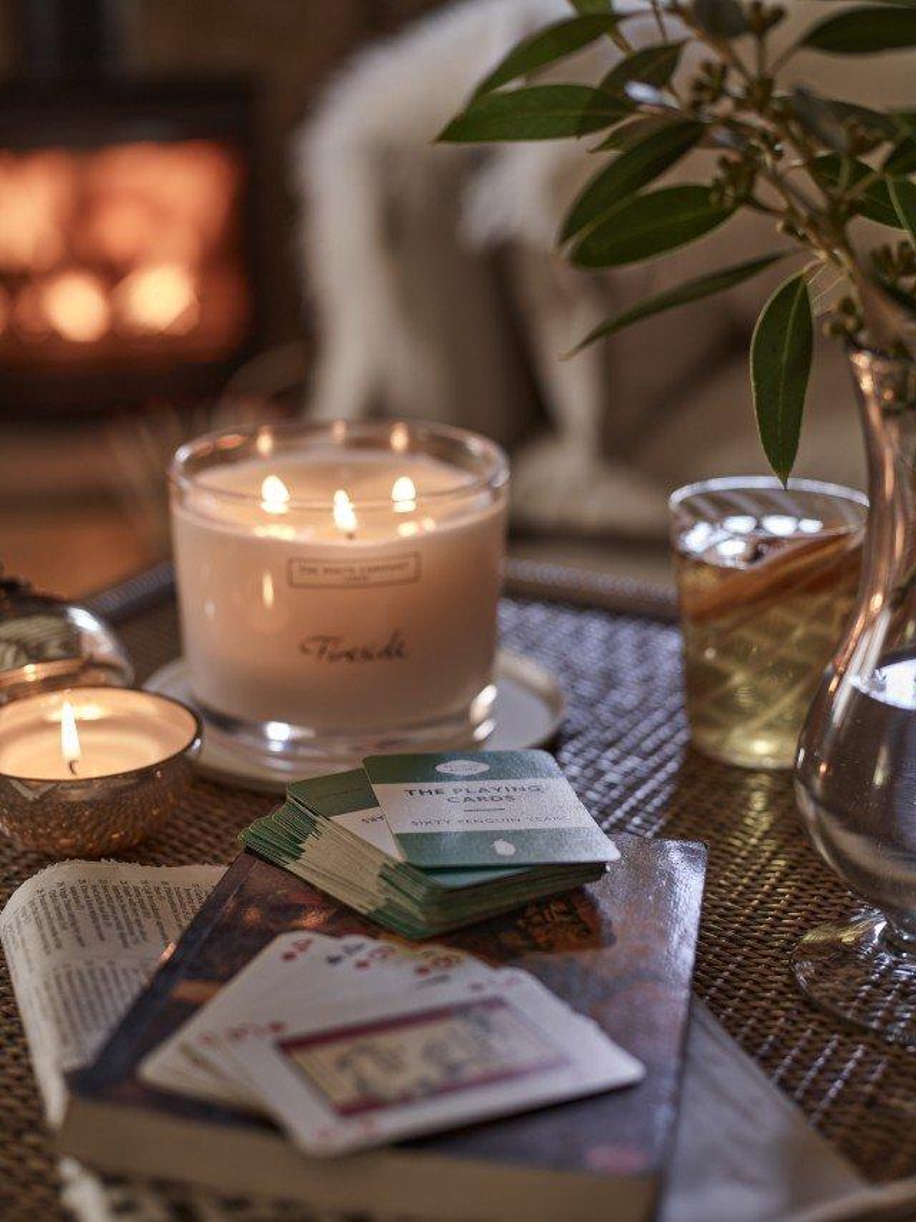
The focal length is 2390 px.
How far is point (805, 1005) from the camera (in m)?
0.70
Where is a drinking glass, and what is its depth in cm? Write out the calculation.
Location: (762, 605)
Endpoints: (739, 763), (776, 480)
Apparent size = √((776 - 739)² + (763 - 480)²) = 285 px
Physical size ≈ 9.9 cm
Distance = focal length × physical size / apparent size = 2390 × 9.9 / 285 = 83.0 cm
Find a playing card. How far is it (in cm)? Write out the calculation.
Location: (424, 1061)
Endpoints: (226, 1073), (630, 1056)
Apparent size = √((630 - 226)² + (1073 - 1056)²) = 404 px
Physical size ≈ 10.6 cm
Distance = focal length × physical size / apparent size = 2390 × 10.6 / 404 = 62.7 cm
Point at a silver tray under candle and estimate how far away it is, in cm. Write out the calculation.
Location: (272, 773)
Endpoints: (203, 741), (564, 707)
Apparent size = √((564 - 203)² + (741 - 707)²) = 363 px
Physical size ≈ 13.2 cm
Distance = focal length × physical size / apparent size = 2390 × 13.2 / 363 = 86.9 cm
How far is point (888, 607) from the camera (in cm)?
68.9
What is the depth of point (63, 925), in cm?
71.4
